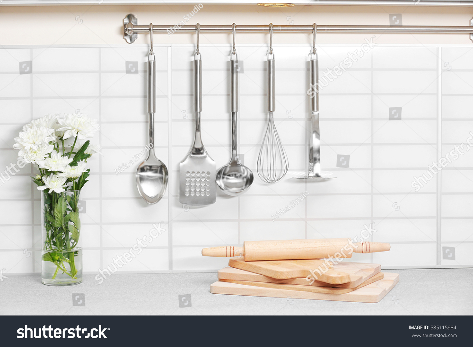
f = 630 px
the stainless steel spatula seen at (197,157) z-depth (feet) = 5
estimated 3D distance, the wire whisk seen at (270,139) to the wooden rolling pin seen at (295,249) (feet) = 1
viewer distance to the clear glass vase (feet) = 4
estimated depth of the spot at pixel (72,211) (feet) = 4
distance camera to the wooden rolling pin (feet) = 4
